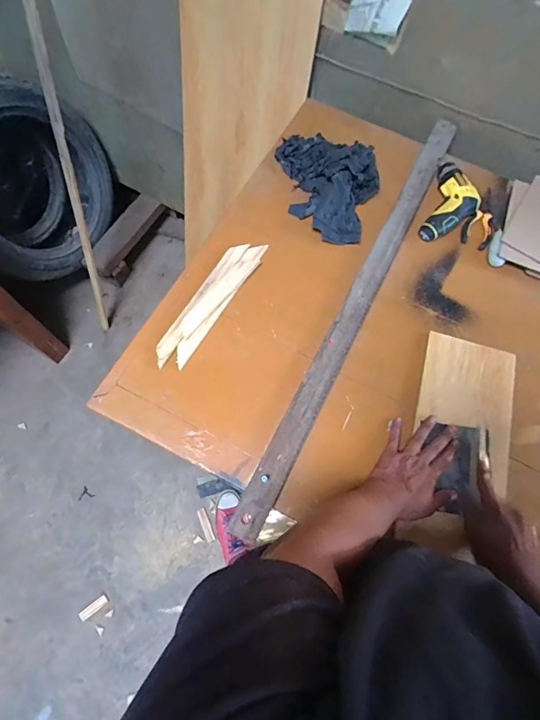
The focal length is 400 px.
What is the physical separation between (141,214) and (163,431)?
122.2cm

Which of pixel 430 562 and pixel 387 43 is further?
pixel 387 43

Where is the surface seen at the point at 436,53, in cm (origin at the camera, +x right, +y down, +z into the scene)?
(36.3, -66.9, 86.2)

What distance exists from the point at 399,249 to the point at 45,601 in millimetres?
1412

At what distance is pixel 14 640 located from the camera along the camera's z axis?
3.853 ft

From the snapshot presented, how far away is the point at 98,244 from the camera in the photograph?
5.220 ft

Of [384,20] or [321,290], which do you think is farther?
[384,20]

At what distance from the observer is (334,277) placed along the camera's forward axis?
0.740 meters

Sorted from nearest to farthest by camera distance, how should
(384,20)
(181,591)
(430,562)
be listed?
(430,562)
(384,20)
(181,591)

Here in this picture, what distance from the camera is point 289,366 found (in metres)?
0.701

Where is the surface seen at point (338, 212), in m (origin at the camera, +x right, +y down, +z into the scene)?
(0.133, -0.287, 0.769)

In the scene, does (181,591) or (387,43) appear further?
(181,591)

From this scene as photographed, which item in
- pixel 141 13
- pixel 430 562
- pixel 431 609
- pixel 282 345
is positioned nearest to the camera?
pixel 431 609

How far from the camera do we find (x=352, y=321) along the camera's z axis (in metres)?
0.713

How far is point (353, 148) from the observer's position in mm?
773

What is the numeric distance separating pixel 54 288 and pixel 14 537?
840 mm

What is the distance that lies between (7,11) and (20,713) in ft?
6.873

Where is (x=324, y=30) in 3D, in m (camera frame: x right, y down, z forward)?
(0.121, -0.732, 0.878)

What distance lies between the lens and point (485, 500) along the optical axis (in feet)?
1.922

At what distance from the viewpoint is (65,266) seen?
142.0 centimetres

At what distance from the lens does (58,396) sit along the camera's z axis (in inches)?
56.88

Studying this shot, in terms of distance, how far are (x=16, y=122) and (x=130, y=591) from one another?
5.167ft

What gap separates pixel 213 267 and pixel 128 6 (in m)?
0.852
